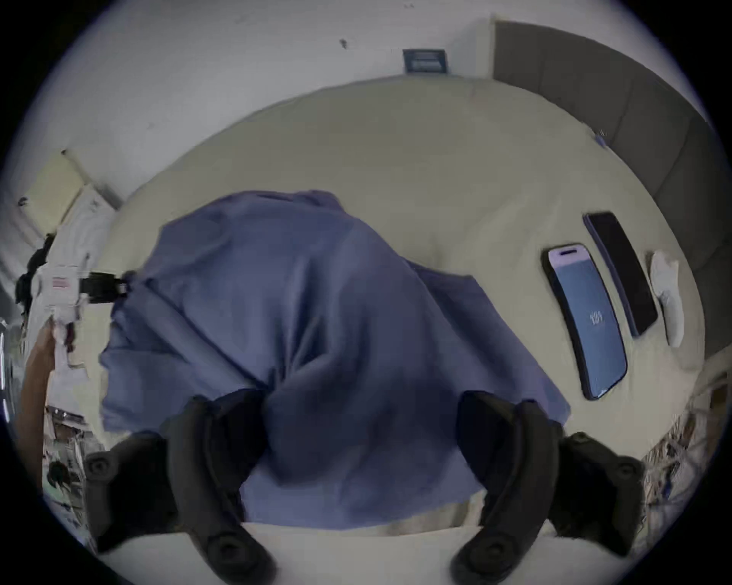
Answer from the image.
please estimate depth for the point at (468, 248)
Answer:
0.168 metres
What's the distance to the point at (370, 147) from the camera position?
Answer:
0.242 metres
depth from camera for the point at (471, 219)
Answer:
0.177 metres
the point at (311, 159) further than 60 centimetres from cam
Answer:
no
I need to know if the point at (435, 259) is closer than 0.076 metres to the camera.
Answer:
no
